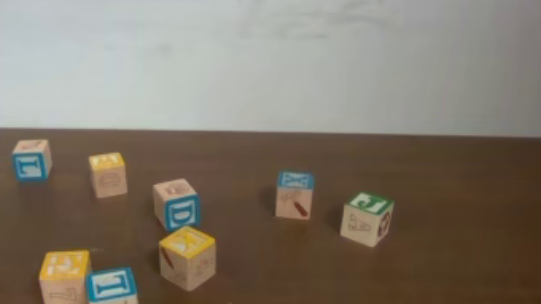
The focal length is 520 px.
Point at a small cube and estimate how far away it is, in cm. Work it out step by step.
Pixel: (368, 207)
Endpoints: (361, 242), (371, 194)
Apparent size = sqrt((371 - 361)^2 + (242 - 194)^2) = 49 px
True size ≈ 4.1 cm
Depth = focal length * true size / apparent size = 520 * 4.1 / 49 = 43.5 cm
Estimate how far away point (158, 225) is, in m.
0.449
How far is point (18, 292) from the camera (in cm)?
37.4
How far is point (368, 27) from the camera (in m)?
0.554
